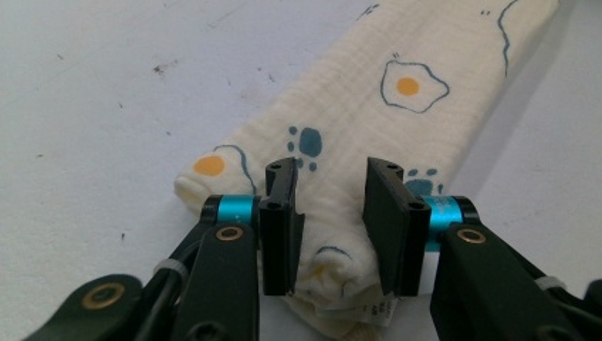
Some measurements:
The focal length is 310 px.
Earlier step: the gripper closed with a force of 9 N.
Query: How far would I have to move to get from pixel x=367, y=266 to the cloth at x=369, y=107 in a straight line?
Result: around 7.0 centimetres
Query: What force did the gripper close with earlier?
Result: 9 N
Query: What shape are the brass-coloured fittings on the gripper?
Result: Round, like rings
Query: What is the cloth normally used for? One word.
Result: Wiping
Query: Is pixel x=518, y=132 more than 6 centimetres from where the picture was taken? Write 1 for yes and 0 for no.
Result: 1
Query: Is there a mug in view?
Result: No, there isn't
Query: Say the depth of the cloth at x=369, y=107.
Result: around 12.8 centimetres
